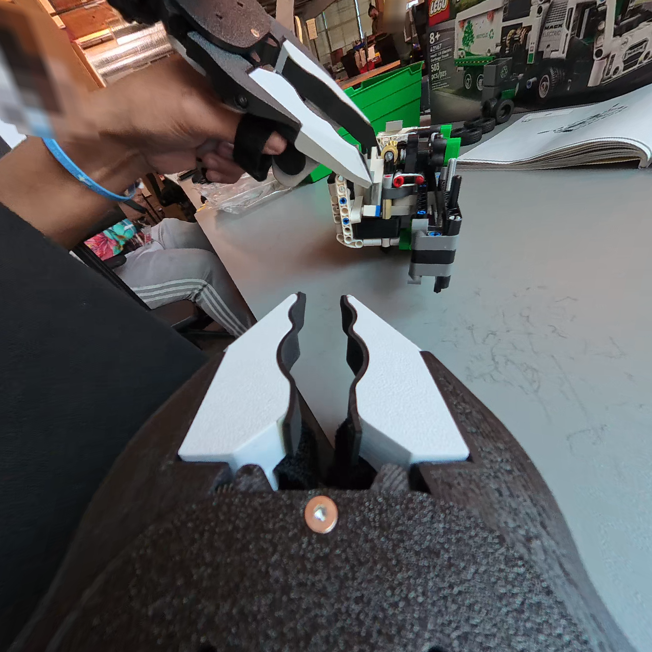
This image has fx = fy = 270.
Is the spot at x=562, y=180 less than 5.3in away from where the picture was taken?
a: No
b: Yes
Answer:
a
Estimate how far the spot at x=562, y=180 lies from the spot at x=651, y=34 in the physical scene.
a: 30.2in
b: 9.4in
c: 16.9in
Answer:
b
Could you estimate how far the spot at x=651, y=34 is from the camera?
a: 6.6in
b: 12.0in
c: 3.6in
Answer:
b
